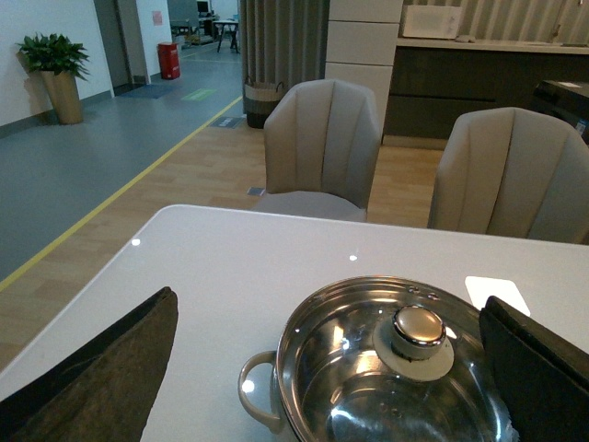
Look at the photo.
<question>left/right + up/down from the gripper's centerline to the lid knob at [419, 330]
A. left 9.5 centimetres / down 15.5 centimetres
B. right 9.5 centimetres / up 15.5 centimetres
C. left 9.5 centimetres / up 15.5 centimetres
D. right 9.5 centimetres / down 15.5 centimetres</question>
<answer>D. right 9.5 centimetres / down 15.5 centimetres</answer>
<question>If the hand keeps moving straight where it points, how far until the fingertips are level with the lid knob at [419, 330]?
A. 14.0 centimetres
B. 9.8 centimetres</question>
<answer>A. 14.0 centimetres</answer>
<question>As the gripper's camera sees it, which way, up or down, to aim at the pot at [313, 387]?
A. up
B. down</question>
<answer>B. down</answer>
<question>Can you tell how far the pot at [313, 387] is from the camera?
A. 7.9 centimetres
B. 17.3 centimetres
C. 37.8 centimetres</question>
<answer>C. 37.8 centimetres</answer>
